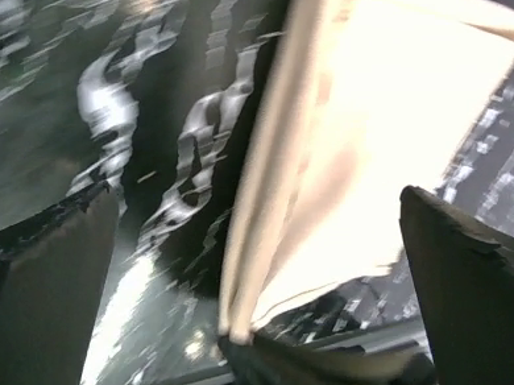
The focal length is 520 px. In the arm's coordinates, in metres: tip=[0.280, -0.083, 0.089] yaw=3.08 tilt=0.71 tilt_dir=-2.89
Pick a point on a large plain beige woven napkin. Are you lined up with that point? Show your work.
Large plain beige woven napkin: pixel (393, 57)
Going straight down, the gripper lands at: (133, 75)
Gap right in the picture ≈ 0.156 m
Gap up in the picture ≈ -0.044 m, ignoring height (the point only appears above the landing spot because of the viewpoint)
Picture right, in the arm's axes = (cos(yaw), sin(yaw)) = (cos(3.08), sin(3.08)) = (-0.998, 0.062)
Picture up, in the arm's axes = (-sin(yaw), cos(yaw)) = (-0.062, -0.998)
Move = gap right * picture right + gap up * picture up = 0.156 * (-0.998, 0.062) + (-0.044) * (-0.062, -0.998) = (-0.153, 0.054) m
New position = tip + move = (0.280, -0.083) + (-0.153, 0.054) = (0.127, -0.029) m
Distance to move = sqrt((-0.153)^2 + 0.054^2) = 0.162 m
Lined up (within 0.02 m)? 0.162 >= 0.02, so no
